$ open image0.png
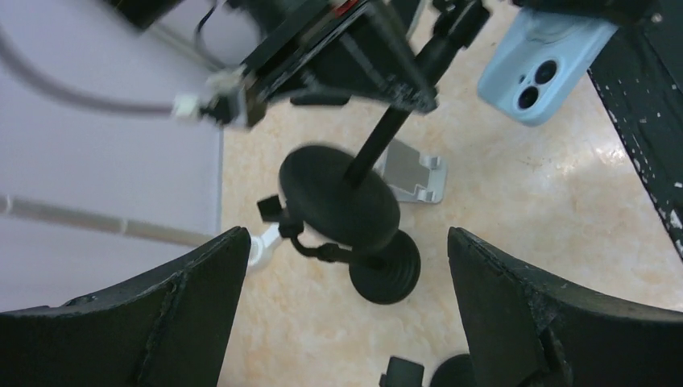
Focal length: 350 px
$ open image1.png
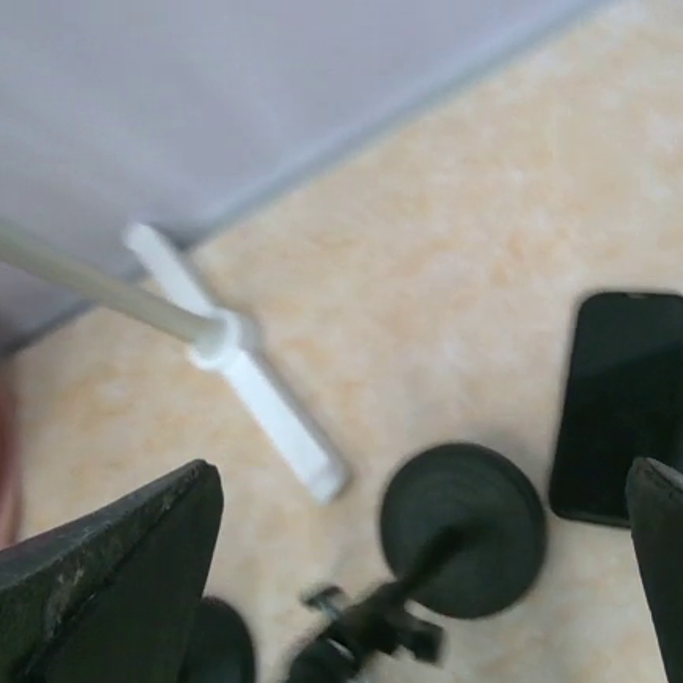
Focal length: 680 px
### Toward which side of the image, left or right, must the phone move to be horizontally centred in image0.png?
left

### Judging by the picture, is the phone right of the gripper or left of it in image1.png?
right

